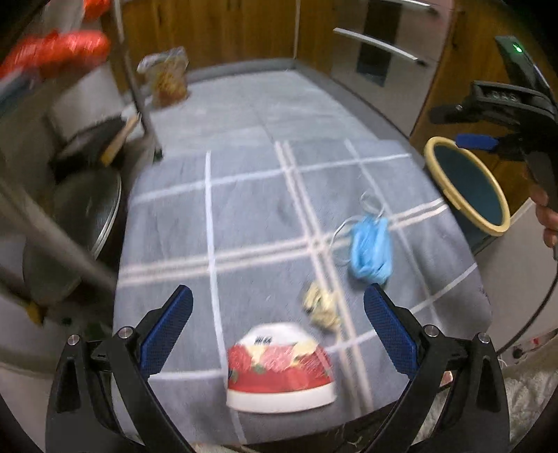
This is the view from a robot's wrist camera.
Find the depth of the surface at x=347, y=383.
A: 16.1 cm B: 50.0 cm C: 9.1 cm D: 28.4 cm
A
For this image, is the blue face mask at x=370, y=247 less than 45 cm away from the camera?
A: No B: Yes
B
Give the depth of the grey checked cloth at x=244, y=216 relative to the camera.
A: 26.4 cm B: 46.0 cm
A
What's the depth of the crumpled yellowish scrap at x=323, y=307 in this frame?
A: 20.2 cm B: 29.8 cm
A
How far into the scene is the surface at x=182, y=370, counting from the camera?
A: 30.7 cm B: 16.2 cm C: 4.5 cm D: 8.6 cm
B
Judge whether the surface at x=188, y=172 lies more than 12 cm away from the camera.
A: Yes B: No
A
How far is the surface at x=315, y=75 from where the picture was taken?
A: 31.7 cm B: 57.1 cm C: 102.6 cm
C
